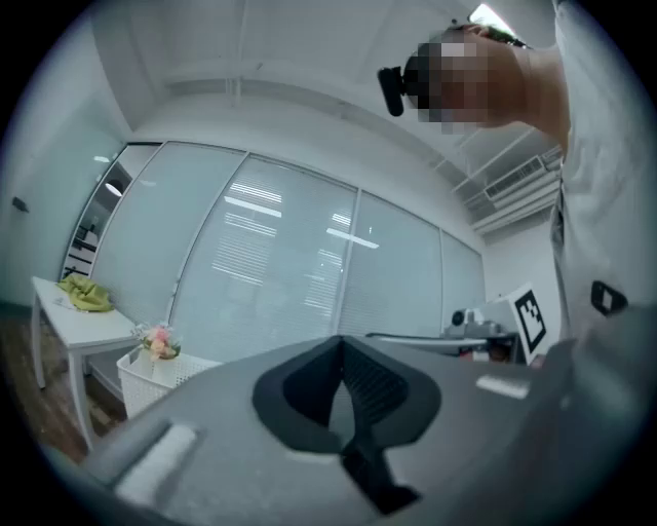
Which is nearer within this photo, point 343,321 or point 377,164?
point 343,321

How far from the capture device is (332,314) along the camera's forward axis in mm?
1039

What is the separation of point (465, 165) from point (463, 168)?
0.055 meters

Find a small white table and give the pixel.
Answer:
(72, 318)

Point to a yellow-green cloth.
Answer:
[84,295]

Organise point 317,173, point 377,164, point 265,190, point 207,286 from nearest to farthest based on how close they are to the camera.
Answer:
point 207,286, point 265,190, point 317,173, point 377,164

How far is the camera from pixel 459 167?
5.140 feet

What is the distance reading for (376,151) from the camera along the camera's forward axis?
1619 mm

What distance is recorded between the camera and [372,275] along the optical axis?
1.196 metres

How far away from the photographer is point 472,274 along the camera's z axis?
5.286 ft

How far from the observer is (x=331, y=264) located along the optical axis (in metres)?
1.127

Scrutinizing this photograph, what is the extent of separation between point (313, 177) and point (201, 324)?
1436 millimetres

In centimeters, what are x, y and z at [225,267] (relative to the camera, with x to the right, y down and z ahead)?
(-72.1, 4.5, 91.4)

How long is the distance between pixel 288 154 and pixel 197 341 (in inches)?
66.04

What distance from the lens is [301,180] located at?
4.078ft

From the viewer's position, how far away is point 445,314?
1.320 metres

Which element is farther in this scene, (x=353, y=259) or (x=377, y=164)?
(x=377, y=164)

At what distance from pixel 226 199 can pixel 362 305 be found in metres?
1.325

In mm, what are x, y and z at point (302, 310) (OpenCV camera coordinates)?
(-205, 333, 993)
